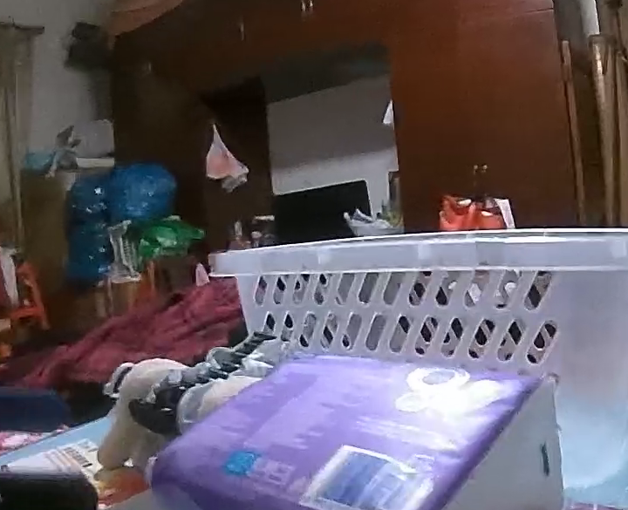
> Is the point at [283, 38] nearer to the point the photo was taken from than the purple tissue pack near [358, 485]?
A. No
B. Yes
A.
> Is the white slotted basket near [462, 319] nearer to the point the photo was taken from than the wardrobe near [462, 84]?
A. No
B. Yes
B.
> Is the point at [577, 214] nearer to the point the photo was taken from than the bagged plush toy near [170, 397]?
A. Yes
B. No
B.
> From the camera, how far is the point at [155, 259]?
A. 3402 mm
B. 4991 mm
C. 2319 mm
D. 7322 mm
A.
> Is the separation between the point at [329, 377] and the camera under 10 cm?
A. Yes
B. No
B.
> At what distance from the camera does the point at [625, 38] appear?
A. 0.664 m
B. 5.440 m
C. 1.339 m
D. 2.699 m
D.
